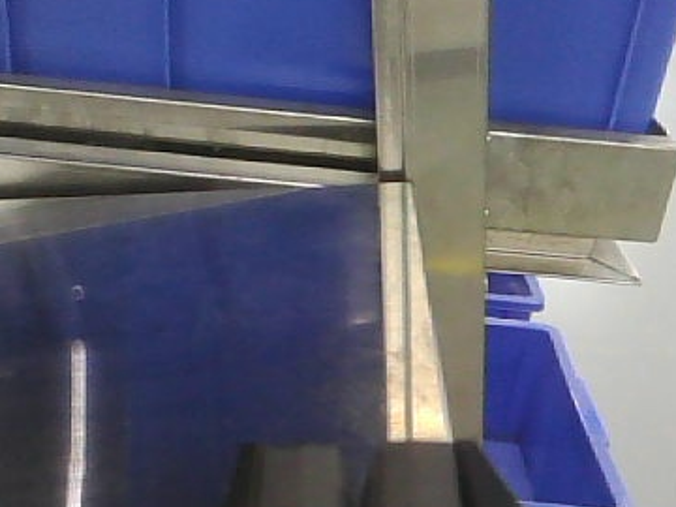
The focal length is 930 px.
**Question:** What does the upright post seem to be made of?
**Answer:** It seems to be made of bare, silvery metal.

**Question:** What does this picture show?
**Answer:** It shows a close view of a metal rack with blue bins around it and a glossy surface reflecting blue in front.

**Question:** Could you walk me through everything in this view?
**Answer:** A metal frame with an upright post and horizontal rails runs through the view, with a large blue container above the rails and more blue containers at the lower right. A shiny, dark blue-looking surface fills much of the lower left, and a plain pale surface shows on the right. The dark tips of what look like gripper fingers poke in at the bottom edge.

**Question:** Estimate the true distance between the spot at pixel (357,72) and the spot at pixel (153,85).
**Answer:** About 5.2 in apart.

**Question:** Roughly how far is the spot at pixel (393,10) from the smaller blue crate seen at (556,438) in the actual scene?
**Answer:** Close to 31.8 in.

**Question:** Depth to the smaller blue crate seen at (556,438), please.
**Answer:** The depth is 46.1 in.

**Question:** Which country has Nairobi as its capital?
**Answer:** Kenya

**Question:** What's the depth to the spot at pixel (153,85)?
**Answer:** It's 23.5 in away.

